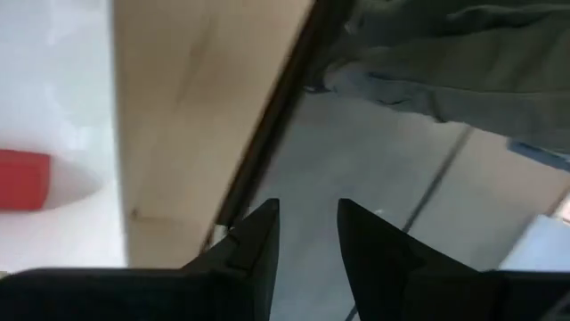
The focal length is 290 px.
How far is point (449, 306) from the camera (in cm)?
4.8
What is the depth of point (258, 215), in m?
0.088
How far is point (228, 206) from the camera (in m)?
0.204
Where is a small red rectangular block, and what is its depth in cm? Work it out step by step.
Location: (24, 166)
Endpoints: (25, 152), (25, 209)
Span in the image = 209 - 152 = 57 px
Actual span: about 2.8 cm
Depth = focal length * actual span / span in the image = 290 * 2.8 / 57 = 14.2 cm
